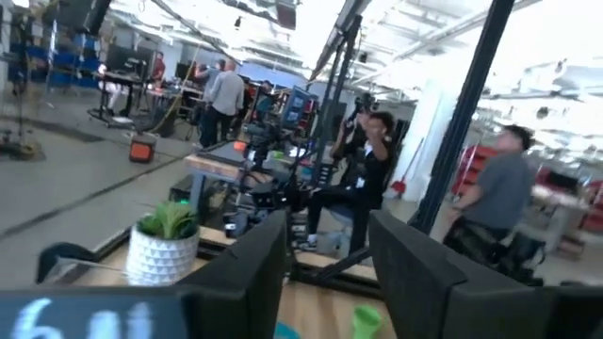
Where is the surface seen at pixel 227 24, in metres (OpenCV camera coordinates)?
(-1.164, -2.276, 4.654)

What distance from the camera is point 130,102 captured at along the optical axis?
4.82 metres

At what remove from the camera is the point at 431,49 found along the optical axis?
4791mm

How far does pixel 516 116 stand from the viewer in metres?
4.59

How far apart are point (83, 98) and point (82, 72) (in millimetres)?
434

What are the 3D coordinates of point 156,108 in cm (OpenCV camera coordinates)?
(-236.4, -102.7, 490.0)

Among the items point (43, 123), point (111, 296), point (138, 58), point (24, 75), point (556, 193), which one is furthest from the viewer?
point (138, 58)

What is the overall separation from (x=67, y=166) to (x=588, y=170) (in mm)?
6501

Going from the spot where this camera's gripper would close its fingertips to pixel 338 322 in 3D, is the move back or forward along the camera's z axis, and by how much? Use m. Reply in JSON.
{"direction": "forward", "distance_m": 0.575}

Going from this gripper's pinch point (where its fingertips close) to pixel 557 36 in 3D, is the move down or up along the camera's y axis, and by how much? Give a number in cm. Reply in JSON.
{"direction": "up", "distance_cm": 162.9}

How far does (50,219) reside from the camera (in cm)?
225.2

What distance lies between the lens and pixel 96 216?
8.079 feet

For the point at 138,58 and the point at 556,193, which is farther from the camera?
the point at 138,58

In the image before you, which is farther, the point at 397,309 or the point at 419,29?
the point at 419,29

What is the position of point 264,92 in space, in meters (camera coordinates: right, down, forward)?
(-0.597, -1.213, 4.650)

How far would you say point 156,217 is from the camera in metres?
0.61

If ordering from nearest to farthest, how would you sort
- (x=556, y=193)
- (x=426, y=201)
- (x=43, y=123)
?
(x=426, y=201) → (x=556, y=193) → (x=43, y=123)

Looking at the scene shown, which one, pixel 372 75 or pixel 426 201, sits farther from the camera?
pixel 372 75

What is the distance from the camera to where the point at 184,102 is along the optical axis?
4.93 metres

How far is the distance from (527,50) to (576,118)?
124.3cm

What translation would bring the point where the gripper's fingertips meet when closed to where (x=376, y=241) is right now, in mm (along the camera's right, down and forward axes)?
(13, 3, -12)

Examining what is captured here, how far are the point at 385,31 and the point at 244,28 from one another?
2.23 m

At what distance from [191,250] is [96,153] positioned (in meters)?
3.95

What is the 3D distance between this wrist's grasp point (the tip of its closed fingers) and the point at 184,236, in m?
0.58

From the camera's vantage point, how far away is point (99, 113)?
4.73m

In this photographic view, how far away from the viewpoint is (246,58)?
481.0cm

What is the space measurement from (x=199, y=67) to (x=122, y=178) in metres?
2.36
